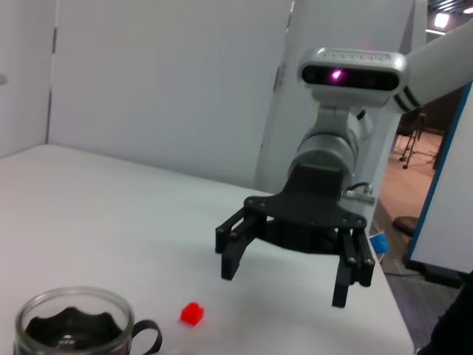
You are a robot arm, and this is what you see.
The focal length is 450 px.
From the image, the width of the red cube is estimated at 1.9 cm.
